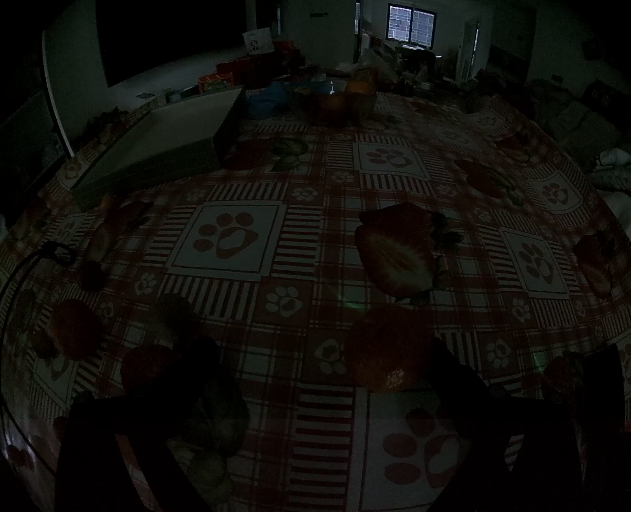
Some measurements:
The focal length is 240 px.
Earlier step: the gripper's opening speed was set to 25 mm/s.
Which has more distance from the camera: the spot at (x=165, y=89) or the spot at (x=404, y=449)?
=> The spot at (x=165, y=89), it's more distant.
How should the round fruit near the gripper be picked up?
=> Gently, from both sides, without squeezing hard.
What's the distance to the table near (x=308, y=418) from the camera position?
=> Approximately 8.7 cm.
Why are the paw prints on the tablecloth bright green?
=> They aren't green; the paw prints on the tablecloth are reddish.
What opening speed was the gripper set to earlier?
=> The gripper's opening speed was set to 25 mm/s.
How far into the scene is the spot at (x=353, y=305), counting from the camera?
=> The spot at (x=353, y=305) sits about 12.1 cm away.
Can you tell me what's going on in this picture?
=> A dim, wide-angle view shows a gripper over a table covered with a patterned cloth, with a round orange fruit close by and a cluttered room behind.
